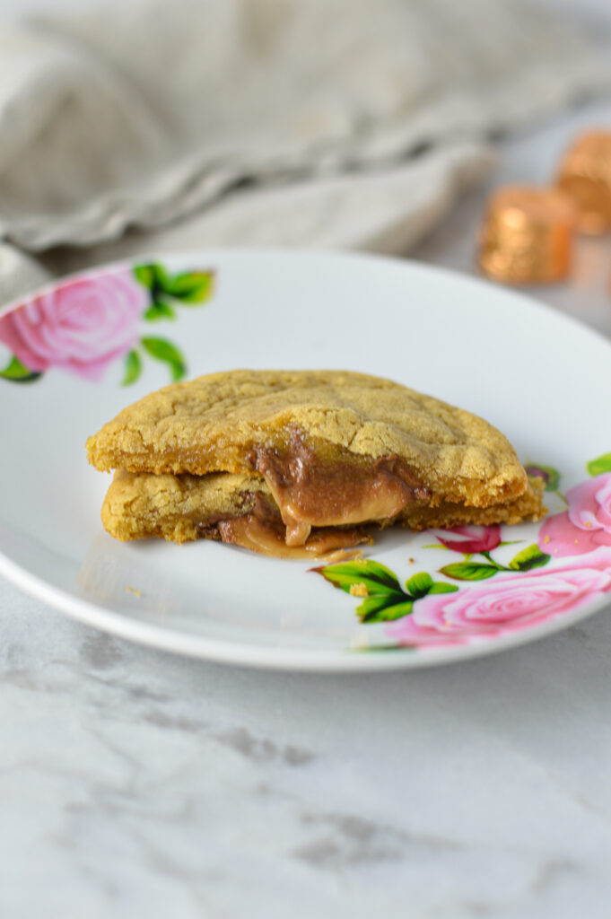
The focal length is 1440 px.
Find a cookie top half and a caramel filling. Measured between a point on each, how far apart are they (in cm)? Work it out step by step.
Cookie top half: pixel (318, 421), depth ≈ 29.0 cm
Caramel filling: pixel (333, 488), depth ≈ 28.7 cm
Gap across the image ≈ 1.4 cm
Depth gap = 29.0 - 28.7 = 0.3 cm
Straight-line distance = √(gap across the image² + depth gap²) = √(1.4² + 0.3²) = 1.4 cm
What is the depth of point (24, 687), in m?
0.272
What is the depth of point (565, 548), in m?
0.282
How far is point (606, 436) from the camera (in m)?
0.311
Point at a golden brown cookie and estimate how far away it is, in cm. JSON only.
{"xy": [304, 462], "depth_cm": 28.7}
